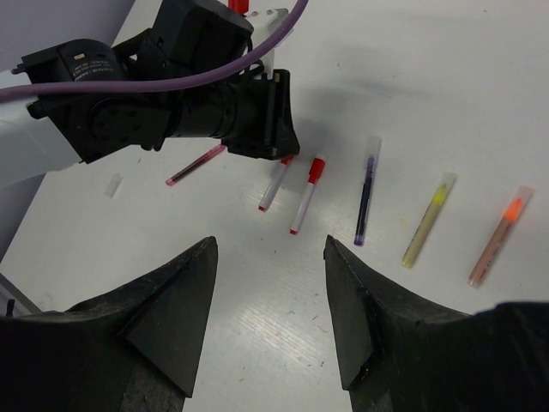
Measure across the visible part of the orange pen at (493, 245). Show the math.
Real span ≈ 12.2 cm
Edge pixels: (471, 285), (527, 187)
Span in pixels = √((527 − 471)² + (285 − 187)²) = 113 px
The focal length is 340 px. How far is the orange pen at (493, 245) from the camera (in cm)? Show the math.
Depth = focal length × real span ÷ span in pixels = 340 × 12.2 ÷ 113 = 36.7 cm
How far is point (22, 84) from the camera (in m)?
0.229
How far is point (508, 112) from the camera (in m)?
0.384
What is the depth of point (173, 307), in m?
0.092
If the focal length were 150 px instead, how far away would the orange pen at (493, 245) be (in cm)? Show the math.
Depth = focal length × real span ÷ span in pixels = 150 × 12.2 ÷ 113 = 16.2 cm
